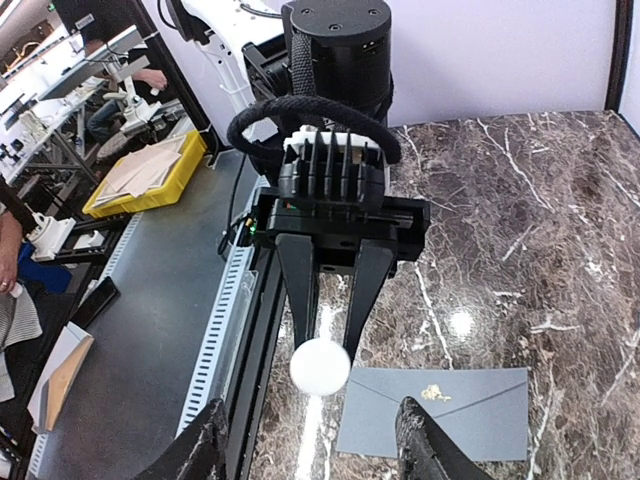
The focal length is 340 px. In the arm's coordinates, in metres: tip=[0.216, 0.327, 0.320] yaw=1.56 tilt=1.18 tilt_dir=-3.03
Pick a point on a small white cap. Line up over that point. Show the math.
Small white cap: pixel (321, 364)
Where the gripper would land: (392, 464)
Error right in the image ≈ 0.000 m
Error up in the image ≈ 0.021 m
Image right, in the arm's axes = (cos(yaw), sin(yaw)) = (cos(1.56), sin(1.56)) = (0.011, 1.000)
Image up, in the arm's axes = (-sin(yaw), cos(yaw)) = (-1.000, 0.011)
Move = error right · image right + error up · image up = 0.000 · (0.011, 1.000) + 0.021 · (-1.000, 0.011) = (-0.021, 0.000) m
New position = tip + move = (0.216, 0.327) + (-0.021, 0.000) = (0.195, 0.327) m
Distance to move = √((-0.021)² + 0.000²) = 0.021 m
Lined up before moving (within 0.02 m)? 0.021 ≥ 0.02, so no
